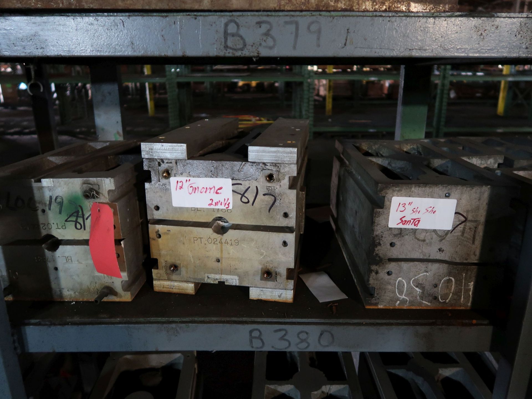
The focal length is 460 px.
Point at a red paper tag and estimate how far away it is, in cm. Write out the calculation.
Location: (103, 240)
Edges: (98, 202), (107, 275)
Apparent size = sqrt((107 - 98)^2 + (275 - 202)^2) = 74 px
Actual size ≈ 13.8 cm
Depth = focal length * actual size / apparent size = 460 * 13.8 / 74 = 85.8 cm
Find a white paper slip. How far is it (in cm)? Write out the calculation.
Location: (422, 212)
Edges: (390, 212), (454, 213)
Apparent size = sqrt((454 - 390)^2 + (213 - 212)^2) = 64 px
Actual size ≈ 12.0 cm
Depth = focal length * actual size / apparent size = 460 * 12.0 / 64 = 86.2 cm
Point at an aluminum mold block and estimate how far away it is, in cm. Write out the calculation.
Location: (419, 246)
Edges: (334, 171), (500, 274)
Apparent size = sqrt((500 - 334)^2 + (274 - 171)^2) = 195 px
Actual size ≈ 38.1 cm
Depth = focal length * actual size / apparent size = 460 * 38.1 / 195 = 89.9 cm
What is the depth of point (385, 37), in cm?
74.6
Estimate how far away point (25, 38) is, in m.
0.74
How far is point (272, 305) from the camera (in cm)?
93.8
